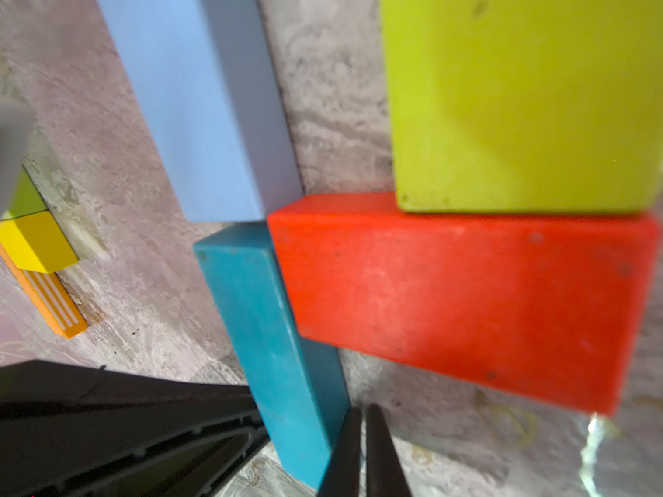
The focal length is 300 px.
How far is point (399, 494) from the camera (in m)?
0.063
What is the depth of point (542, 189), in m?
0.035
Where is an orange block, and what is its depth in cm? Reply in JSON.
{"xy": [43, 288], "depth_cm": 20.6}
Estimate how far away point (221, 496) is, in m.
0.247
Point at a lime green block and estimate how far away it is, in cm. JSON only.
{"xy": [26, 204], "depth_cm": 15.5}
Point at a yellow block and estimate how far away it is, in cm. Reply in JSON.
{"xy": [536, 93], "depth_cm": 3.2}
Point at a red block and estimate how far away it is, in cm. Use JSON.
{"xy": [504, 302], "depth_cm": 4.3}
